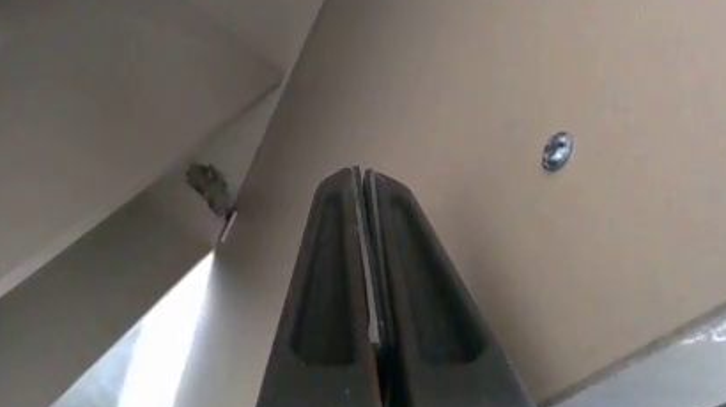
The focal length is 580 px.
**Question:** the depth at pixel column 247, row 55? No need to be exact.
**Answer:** Approximately 49 cm.

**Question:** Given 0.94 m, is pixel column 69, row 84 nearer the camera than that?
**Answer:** Yes.

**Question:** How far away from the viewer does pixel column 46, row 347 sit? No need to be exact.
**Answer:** Approximately 52 cm.

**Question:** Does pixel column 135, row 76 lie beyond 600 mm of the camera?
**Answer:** No.

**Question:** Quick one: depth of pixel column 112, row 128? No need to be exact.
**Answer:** Approximately 38 cm.

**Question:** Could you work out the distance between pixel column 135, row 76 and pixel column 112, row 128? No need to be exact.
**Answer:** Approximately 6 cm.

